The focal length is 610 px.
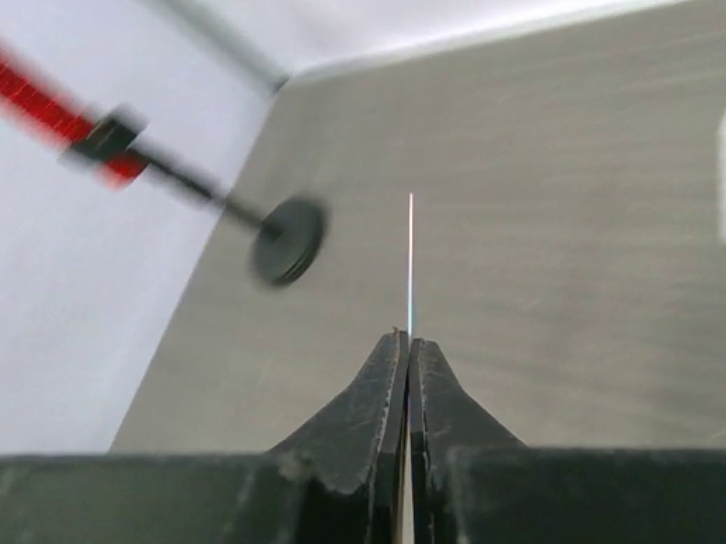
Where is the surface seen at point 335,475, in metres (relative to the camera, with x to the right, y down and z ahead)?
(-0.003, 0.023, 0.068)

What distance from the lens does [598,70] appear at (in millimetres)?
482

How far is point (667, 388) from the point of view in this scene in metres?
0.340

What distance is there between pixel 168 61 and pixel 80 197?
0.212 metres

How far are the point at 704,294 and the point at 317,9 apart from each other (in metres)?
0.560

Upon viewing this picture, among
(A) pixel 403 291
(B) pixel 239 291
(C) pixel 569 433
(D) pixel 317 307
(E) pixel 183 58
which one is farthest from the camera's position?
(E) pixel 183 58

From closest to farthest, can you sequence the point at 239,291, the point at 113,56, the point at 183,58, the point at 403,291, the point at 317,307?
1. the point at 403,291
2. the point at 317,307
3. the point at 239,291
4. the point at 113,56
5. the point at 183,58

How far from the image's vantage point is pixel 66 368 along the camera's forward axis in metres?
0.793

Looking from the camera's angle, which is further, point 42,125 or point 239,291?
point 239,291

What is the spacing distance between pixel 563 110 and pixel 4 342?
0.671m

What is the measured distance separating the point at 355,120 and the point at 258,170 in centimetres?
17.6

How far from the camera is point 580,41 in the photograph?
0.510m

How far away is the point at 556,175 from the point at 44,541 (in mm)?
475

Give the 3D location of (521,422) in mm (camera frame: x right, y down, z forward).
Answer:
(106, 101, 397)

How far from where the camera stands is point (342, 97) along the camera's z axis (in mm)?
752

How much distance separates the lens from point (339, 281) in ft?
1.958

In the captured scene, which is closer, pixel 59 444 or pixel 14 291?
pixel 14 291

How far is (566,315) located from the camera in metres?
0.407

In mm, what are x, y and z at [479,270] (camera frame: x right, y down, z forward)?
(93, -1, 480)

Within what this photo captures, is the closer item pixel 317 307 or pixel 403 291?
pixel 403 291

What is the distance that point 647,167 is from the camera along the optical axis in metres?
0.412

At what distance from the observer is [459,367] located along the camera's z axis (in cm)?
45.3

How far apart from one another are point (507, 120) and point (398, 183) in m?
0.125
